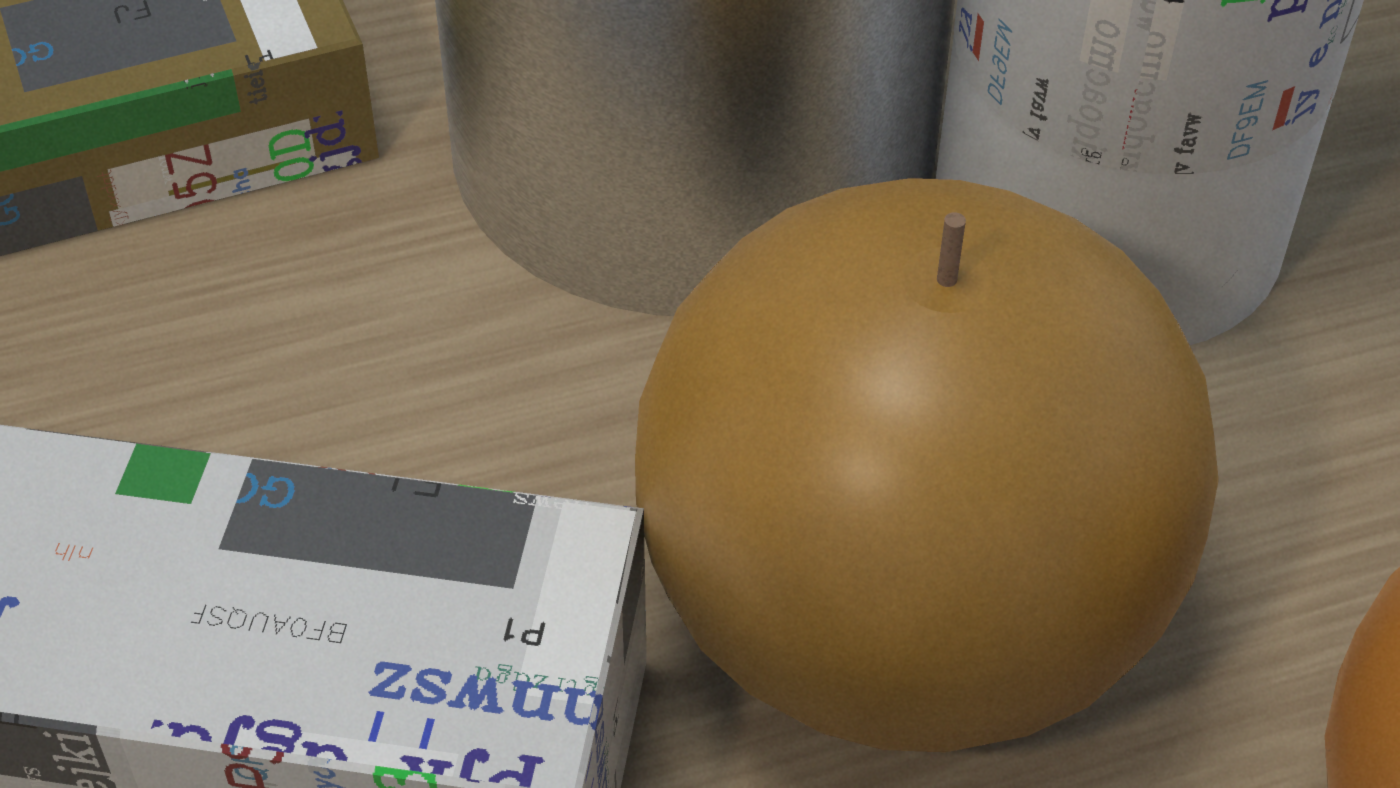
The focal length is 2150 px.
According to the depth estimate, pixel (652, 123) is 32.2 cm from the camera.
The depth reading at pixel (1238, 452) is 33.6 cm.
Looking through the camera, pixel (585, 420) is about 33.9 cm away.
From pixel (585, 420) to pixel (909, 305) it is 9.2 cm.
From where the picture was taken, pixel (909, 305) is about 25.9 cm away.
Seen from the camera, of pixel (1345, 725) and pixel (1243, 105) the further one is pixel (1243, 105).
